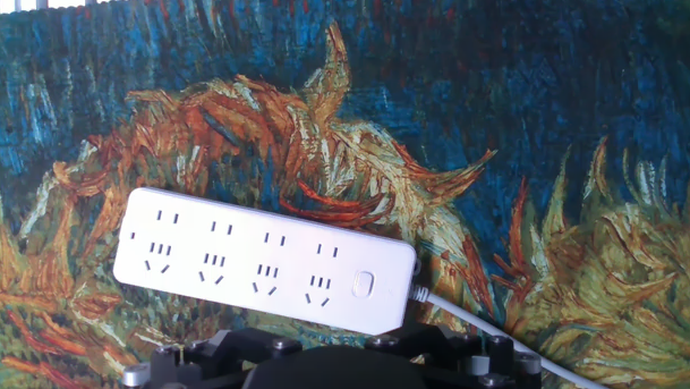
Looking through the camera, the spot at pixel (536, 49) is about 0.43 m away.
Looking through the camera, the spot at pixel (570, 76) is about 0.43 m away.
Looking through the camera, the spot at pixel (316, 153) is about 0.42 m away.
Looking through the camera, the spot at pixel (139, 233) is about 0.39 m away.
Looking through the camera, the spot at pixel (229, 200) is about 0.42 m away.
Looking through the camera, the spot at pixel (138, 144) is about 0.42 m away.
